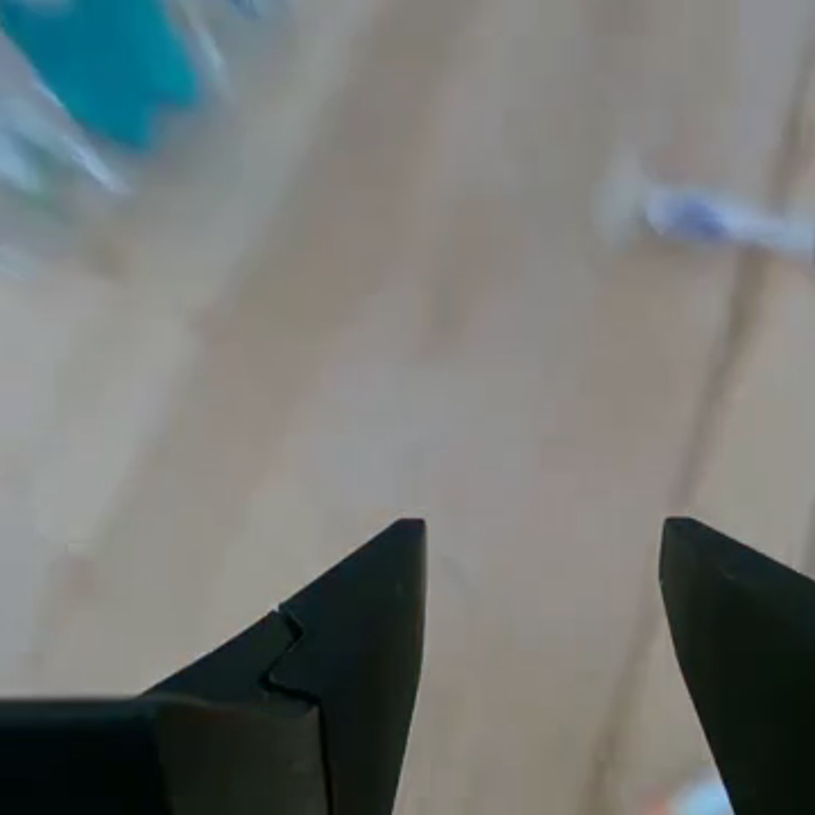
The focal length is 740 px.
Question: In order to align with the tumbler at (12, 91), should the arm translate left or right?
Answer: Left.

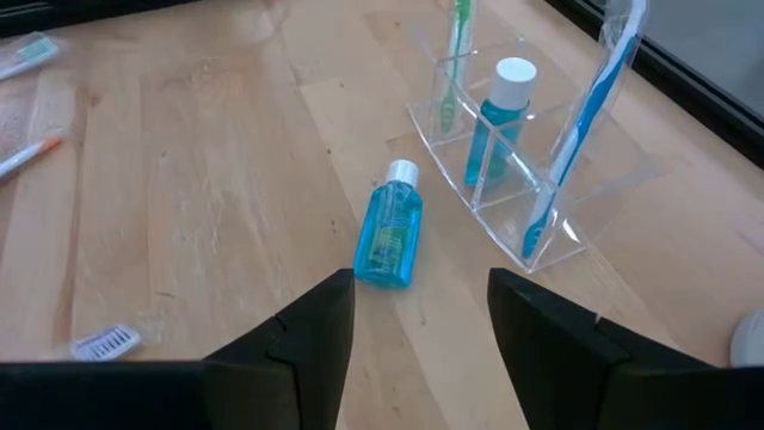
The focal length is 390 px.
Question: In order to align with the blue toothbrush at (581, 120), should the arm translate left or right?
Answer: Right.

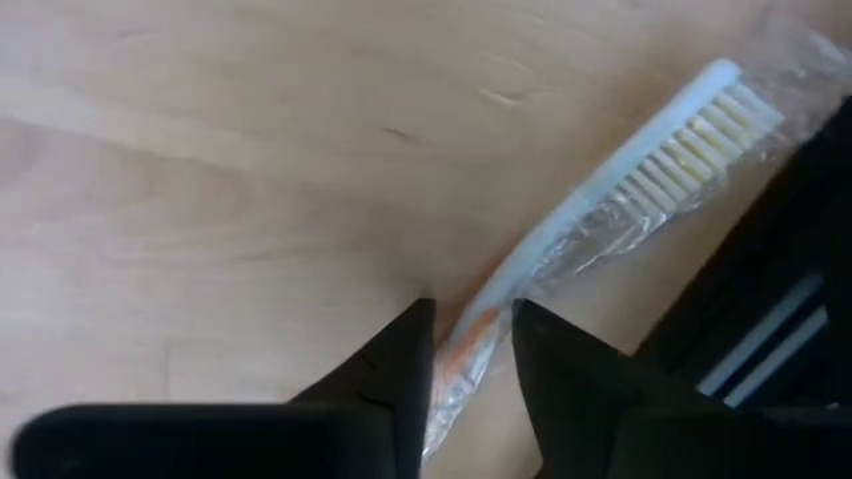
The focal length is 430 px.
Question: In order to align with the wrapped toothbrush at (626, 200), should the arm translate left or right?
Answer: Right.

